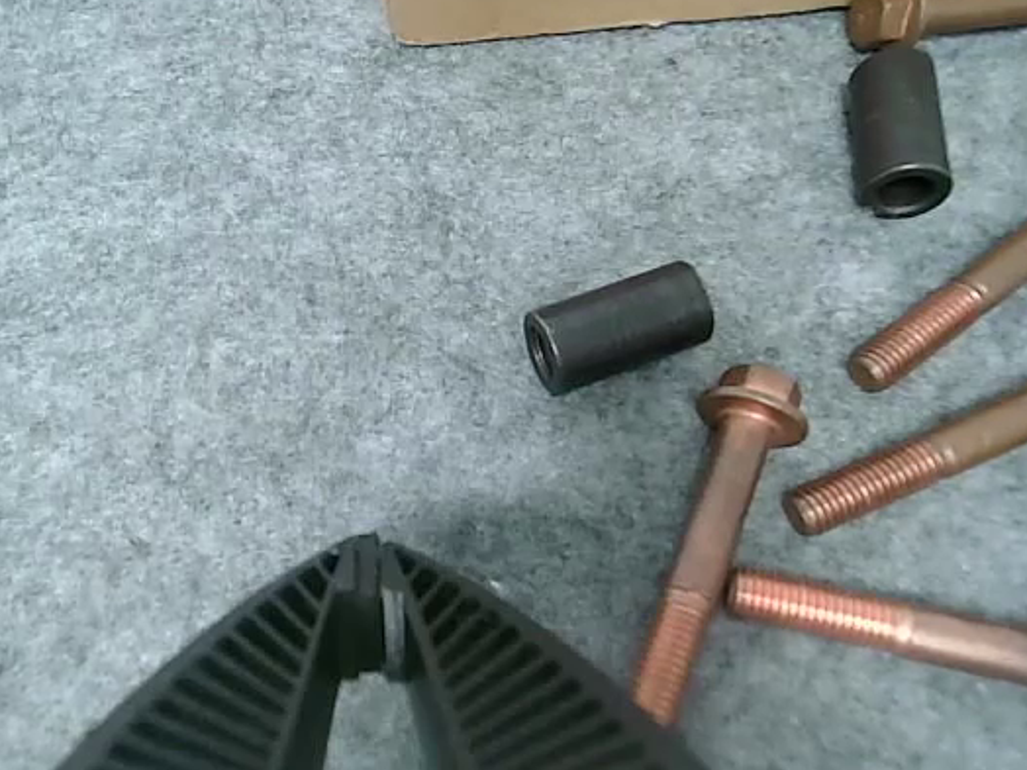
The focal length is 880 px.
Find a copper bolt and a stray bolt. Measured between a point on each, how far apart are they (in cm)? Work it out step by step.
Copper bolt: at (753, 414), depth ≈ 16.4 cm
Stray bolt: at (896, 8), depth ≈ 20.5 cm
Gap across the image ≈ 10.5 cm
Depth gap = 20.5 - 16.4 = 4.1 cm
Total distance = sqrt(gap across the image^2 + depth gap^2) = sqrt(10.5^2 + 4.1^2) = 11.3 cm
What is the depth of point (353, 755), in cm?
15.6
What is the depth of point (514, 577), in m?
0.17
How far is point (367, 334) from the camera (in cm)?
19.2
